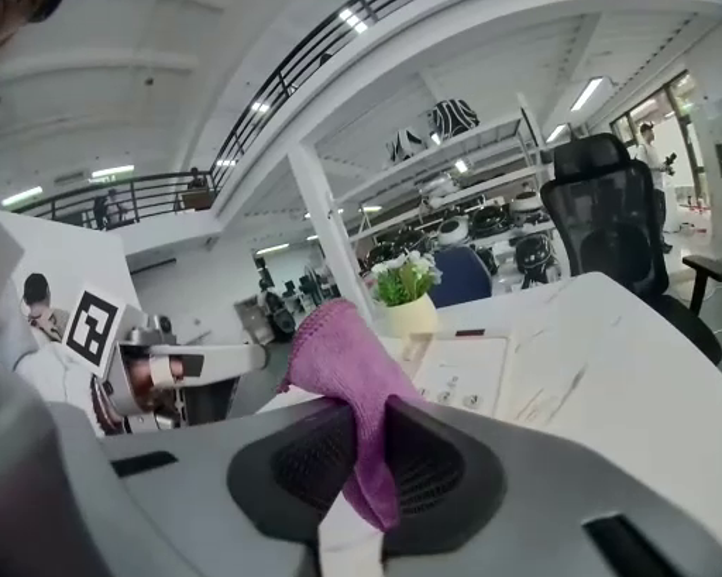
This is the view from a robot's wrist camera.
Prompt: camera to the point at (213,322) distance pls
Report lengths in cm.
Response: 407.1 centimetres or so.

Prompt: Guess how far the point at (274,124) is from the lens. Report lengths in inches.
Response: Estimated at 77.5 inches.

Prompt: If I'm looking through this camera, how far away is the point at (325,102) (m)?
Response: 1.667 metres from the camera.

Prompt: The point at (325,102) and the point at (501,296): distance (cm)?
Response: About 229.4 centimetres.

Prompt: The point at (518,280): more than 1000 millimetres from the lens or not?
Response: Yes.

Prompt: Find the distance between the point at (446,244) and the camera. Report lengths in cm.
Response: Roughly 173.0 centimetres.

